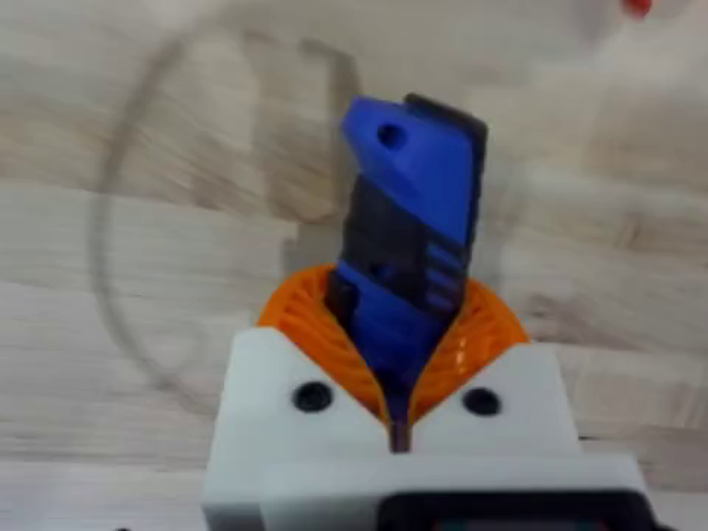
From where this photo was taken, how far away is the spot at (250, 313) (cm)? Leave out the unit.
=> 26.3
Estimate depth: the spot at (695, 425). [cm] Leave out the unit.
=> 32.4
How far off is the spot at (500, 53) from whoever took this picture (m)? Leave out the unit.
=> 0.239
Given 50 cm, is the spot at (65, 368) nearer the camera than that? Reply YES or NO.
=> YES
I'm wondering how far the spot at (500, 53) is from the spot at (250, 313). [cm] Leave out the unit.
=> 16.8
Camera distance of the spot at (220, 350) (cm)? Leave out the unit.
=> 26.8
